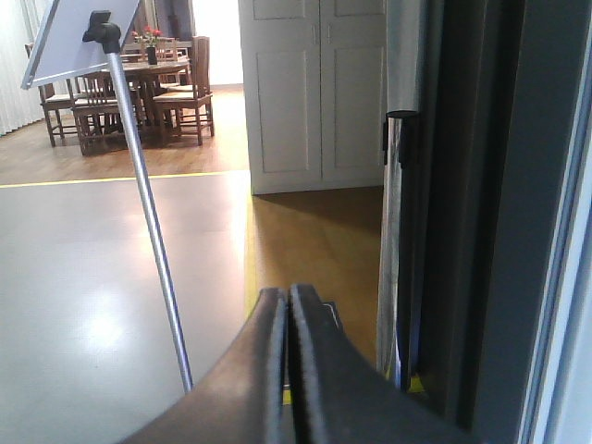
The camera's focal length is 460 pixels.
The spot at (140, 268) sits 219.1 centimeters from the camera.
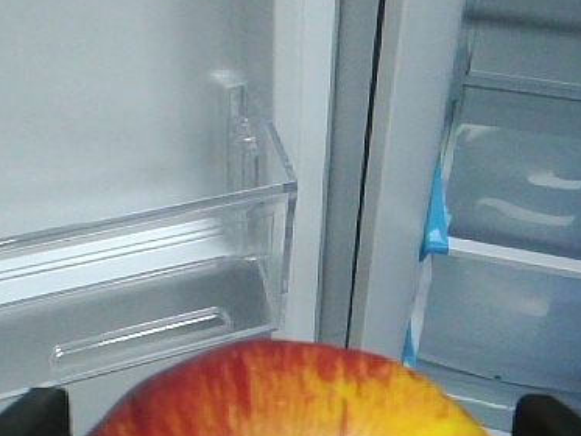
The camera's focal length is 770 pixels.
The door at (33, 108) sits 33.7 centimeters from the camera.
